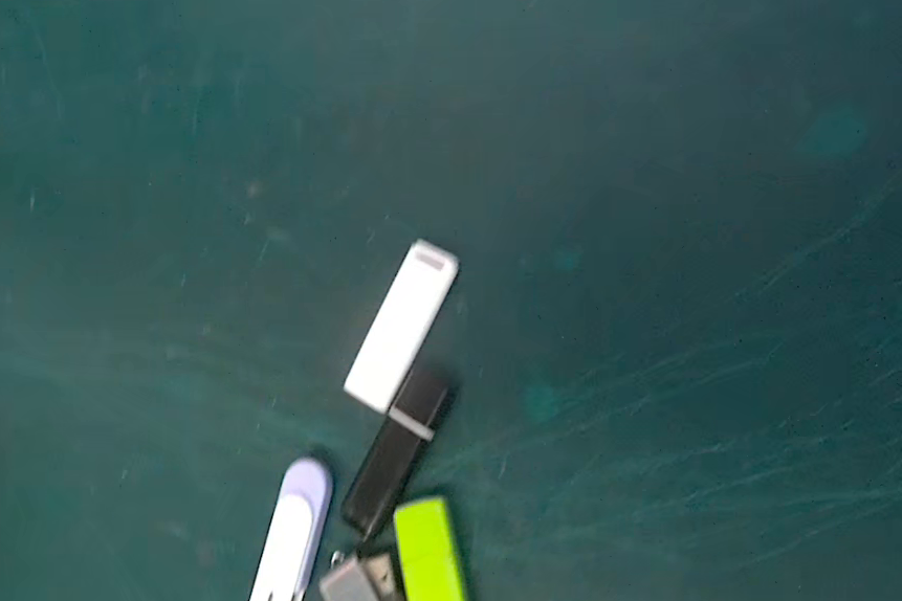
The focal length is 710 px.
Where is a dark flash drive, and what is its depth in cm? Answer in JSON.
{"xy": [420, 400], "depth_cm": 25.3}
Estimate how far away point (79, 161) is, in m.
0.351
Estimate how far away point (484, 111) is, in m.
0.270
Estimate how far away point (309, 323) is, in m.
0.282
